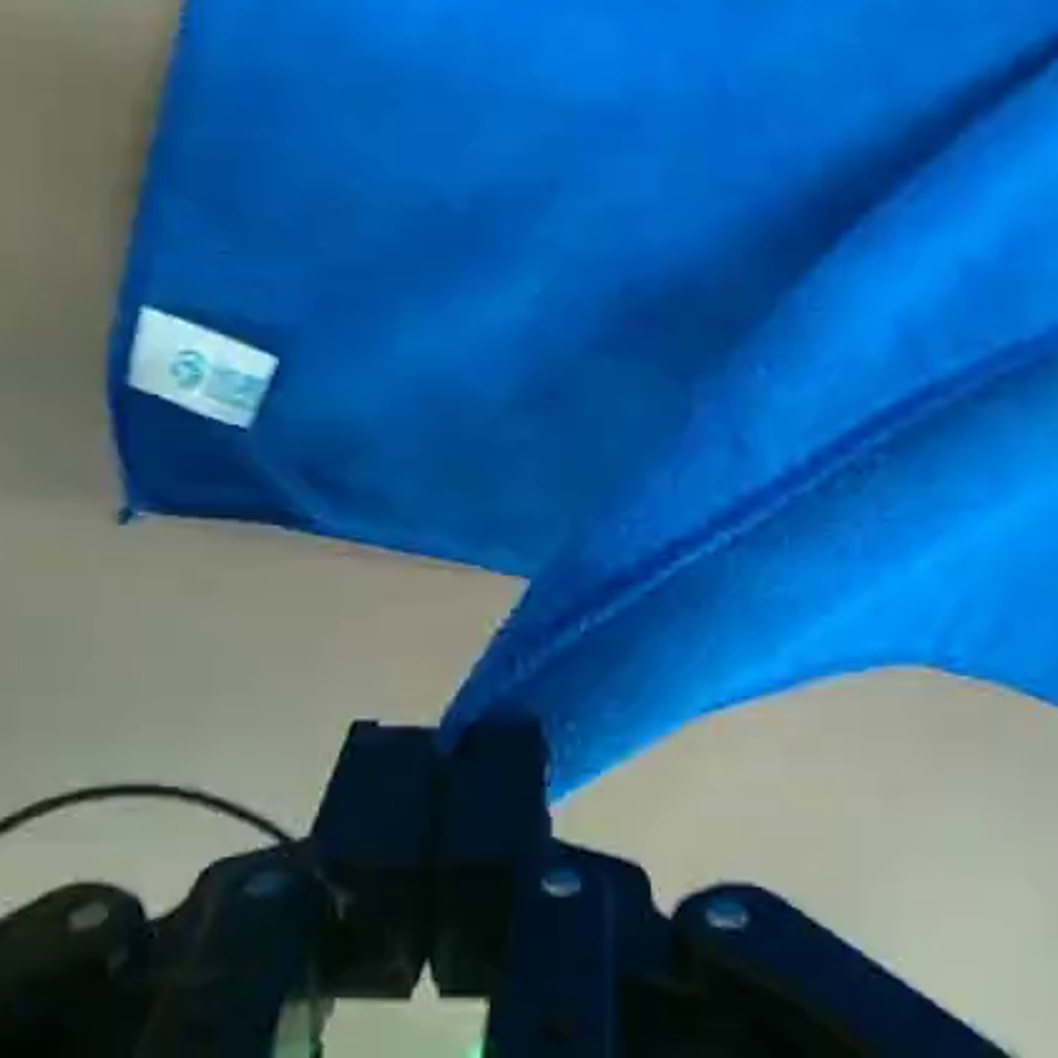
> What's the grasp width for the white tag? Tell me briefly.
Approximately 2.1 cm.
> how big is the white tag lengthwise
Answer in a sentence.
It's 3.4 cm long.
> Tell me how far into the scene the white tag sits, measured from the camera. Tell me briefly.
Close to 24.9 cm.
